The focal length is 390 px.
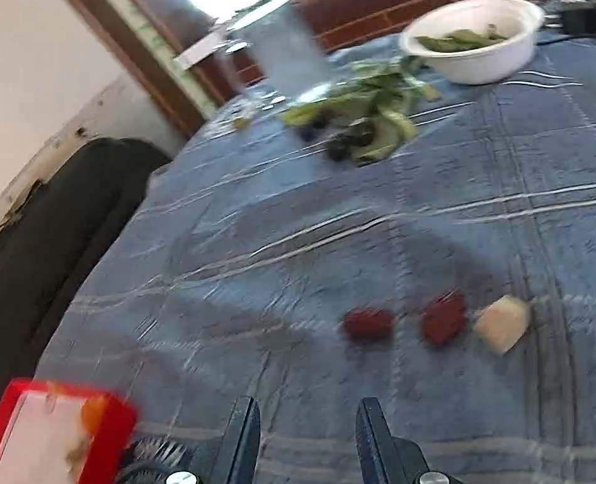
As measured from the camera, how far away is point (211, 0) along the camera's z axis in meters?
1.224

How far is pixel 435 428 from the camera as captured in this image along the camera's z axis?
0.142 meters

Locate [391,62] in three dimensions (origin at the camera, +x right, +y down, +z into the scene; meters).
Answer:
(0.107, -0.218, 0.419)

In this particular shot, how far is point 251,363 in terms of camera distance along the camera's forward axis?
0.225m

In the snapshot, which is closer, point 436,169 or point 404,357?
point 404,357

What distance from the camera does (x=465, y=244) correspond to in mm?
201

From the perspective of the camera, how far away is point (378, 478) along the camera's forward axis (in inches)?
2.87

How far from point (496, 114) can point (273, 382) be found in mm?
258

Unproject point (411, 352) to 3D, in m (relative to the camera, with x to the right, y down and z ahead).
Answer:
(0.055, 0.052, 0.175)

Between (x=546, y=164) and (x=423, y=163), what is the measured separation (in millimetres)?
90

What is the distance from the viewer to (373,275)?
0.223 meters

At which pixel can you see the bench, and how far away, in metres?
(594, 258), 0.152 metres

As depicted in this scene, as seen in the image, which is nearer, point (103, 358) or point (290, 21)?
point (103, 358)

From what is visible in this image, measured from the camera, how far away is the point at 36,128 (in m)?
1.201

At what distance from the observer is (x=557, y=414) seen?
0.116 meters

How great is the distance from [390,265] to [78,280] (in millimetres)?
1065

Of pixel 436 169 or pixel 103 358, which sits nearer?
pixel 436 169

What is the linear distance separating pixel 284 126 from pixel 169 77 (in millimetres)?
1219
